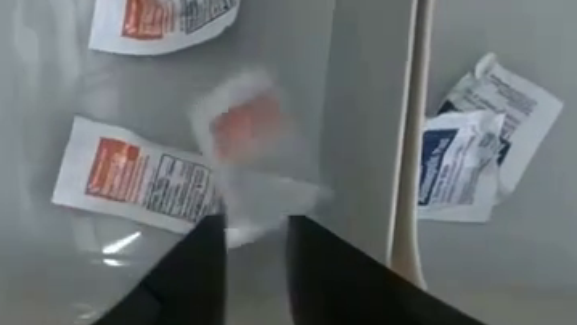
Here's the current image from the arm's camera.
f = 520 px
With the gripper fingers opening to 5 cm, is the smaller curled packet @ column 257, row 155 too wide to fit between them?
[a] No
[b] Yes
-> a
Which horizontal direction does the larger antibiotic ointment packet @ column 147, row 24 take toward the smaller curled packet @ column 257, row 155 in this image, right or left?
[a] right
[b] left
-> a
For reaching the larger antibiotic ointment packet @ column 147, row 24, does the smaller curled packet @ column 257, row 155 go up or down in the picture?
[a] down
[b] up
-> b
